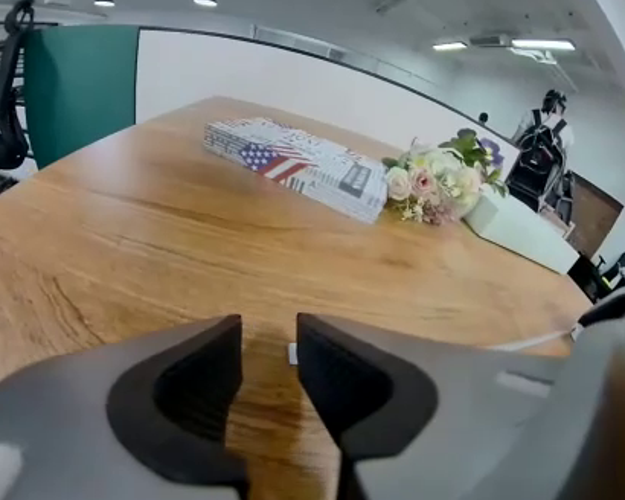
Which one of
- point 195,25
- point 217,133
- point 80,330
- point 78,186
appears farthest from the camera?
point 195,25

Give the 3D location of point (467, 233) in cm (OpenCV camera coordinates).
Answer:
(26.3, -1.8, 36.6)

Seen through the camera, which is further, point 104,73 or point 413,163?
point 104,73

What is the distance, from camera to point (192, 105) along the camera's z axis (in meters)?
0.45

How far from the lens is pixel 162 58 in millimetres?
537

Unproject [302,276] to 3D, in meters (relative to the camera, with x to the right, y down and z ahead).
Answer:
(-0.007, 0.020, 0.171)

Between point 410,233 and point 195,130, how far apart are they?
375 millimetres

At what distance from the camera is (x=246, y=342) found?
12.1 centimetres

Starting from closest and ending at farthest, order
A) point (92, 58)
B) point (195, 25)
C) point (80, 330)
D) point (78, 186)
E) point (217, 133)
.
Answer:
point (80, 330) → point (78, 186) → point (217, 133) → point (92, 58) → point (195, 25)

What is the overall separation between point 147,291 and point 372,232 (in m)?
0.22

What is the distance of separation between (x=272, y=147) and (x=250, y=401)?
260 millimetres

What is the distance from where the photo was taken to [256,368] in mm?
113

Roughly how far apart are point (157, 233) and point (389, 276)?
195 millimetres

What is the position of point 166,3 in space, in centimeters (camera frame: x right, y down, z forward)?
(-350.5, -618.6, 297.1)

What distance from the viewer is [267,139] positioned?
281mm

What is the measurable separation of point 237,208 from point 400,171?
21.2 centimetres

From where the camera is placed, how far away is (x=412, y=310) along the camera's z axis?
18.5 cm

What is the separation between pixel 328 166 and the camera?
0.892ft

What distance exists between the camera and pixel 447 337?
0.17 metres

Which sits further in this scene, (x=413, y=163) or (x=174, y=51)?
(x=174, y=51)

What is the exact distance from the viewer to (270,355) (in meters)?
0.12

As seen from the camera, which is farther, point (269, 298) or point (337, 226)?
point (337, 226)

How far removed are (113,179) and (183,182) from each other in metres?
0.07
